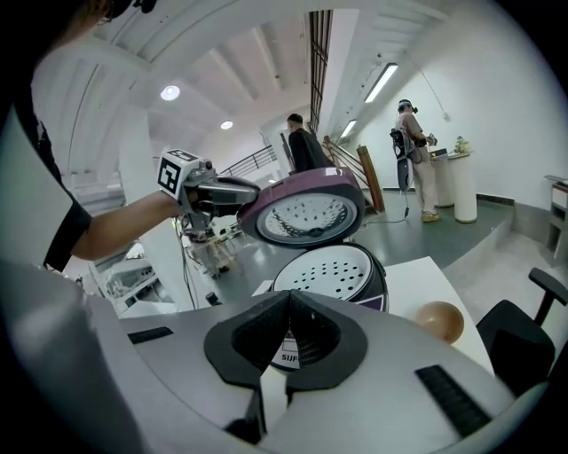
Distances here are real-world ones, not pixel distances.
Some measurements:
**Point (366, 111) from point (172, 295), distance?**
Roughly 528 cm

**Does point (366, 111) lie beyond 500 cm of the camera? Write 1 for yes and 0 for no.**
0

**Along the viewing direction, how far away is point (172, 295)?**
Roughly 82 cm

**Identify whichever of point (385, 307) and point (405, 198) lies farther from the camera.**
Point (405, 198)

